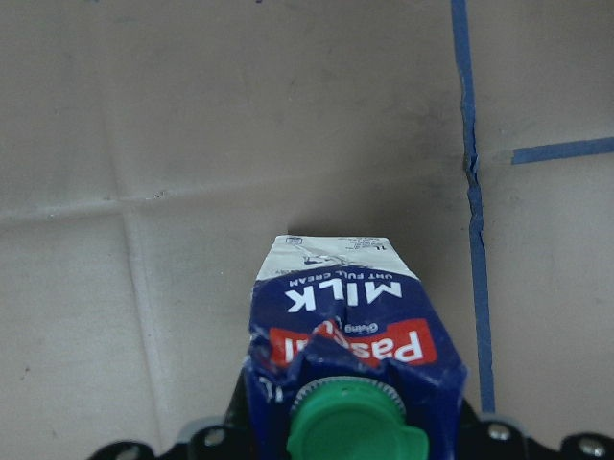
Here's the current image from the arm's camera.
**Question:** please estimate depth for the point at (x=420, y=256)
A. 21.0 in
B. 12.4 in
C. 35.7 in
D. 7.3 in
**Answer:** B

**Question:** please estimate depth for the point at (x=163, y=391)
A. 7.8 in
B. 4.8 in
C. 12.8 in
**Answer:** C

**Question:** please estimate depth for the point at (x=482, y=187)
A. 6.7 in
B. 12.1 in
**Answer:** B

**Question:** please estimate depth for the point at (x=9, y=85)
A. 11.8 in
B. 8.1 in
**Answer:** A

